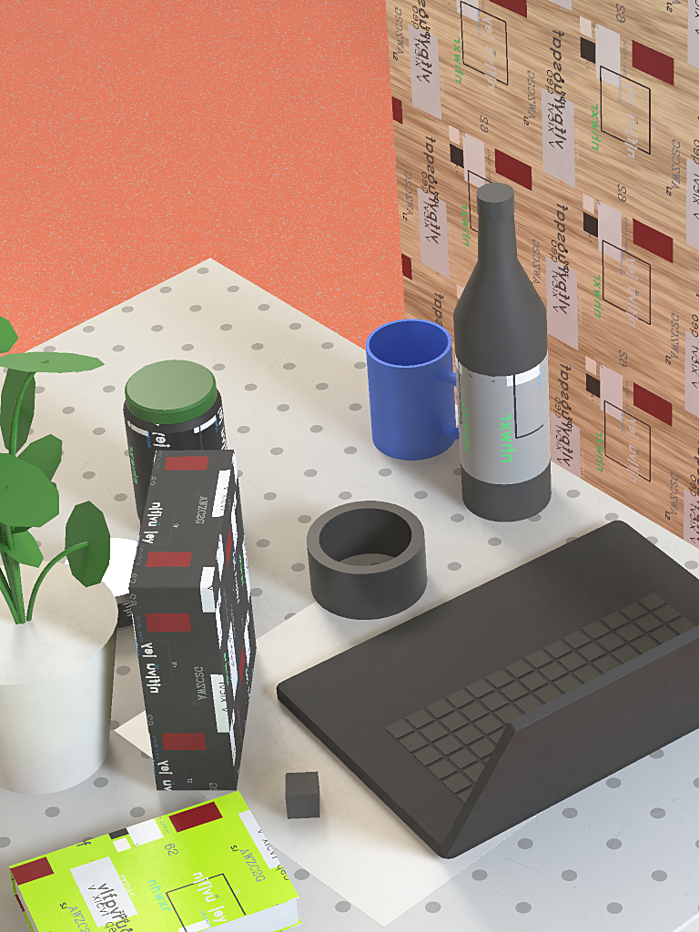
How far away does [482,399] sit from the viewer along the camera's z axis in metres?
2.34

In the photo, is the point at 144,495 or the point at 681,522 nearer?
the point at 144,495

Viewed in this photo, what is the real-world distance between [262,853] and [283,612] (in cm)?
30.7

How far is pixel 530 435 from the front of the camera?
2.37m

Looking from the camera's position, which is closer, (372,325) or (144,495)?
(144,495)

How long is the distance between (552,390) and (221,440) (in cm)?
58.7

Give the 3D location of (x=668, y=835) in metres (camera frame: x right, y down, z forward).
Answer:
(0.234, 0.271, 2.105)

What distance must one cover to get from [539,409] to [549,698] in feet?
0.89

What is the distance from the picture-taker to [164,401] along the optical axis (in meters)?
2.35

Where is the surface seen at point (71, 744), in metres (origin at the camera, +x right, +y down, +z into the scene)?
(-0.209, 0.210, 2.154)

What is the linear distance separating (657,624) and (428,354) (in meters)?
0.37

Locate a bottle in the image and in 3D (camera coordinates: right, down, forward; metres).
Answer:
(501, 374), at (0.124, -0.074, 2.324)

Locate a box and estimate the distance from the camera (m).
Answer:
[194,620], 2.072 m

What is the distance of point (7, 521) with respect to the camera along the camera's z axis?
6.523 feet

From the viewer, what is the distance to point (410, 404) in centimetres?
245.7

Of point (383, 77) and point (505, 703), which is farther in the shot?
point (383, 77)

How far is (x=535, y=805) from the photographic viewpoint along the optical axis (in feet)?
6.93

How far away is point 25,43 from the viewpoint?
4.71m

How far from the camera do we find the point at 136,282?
4.11 metres
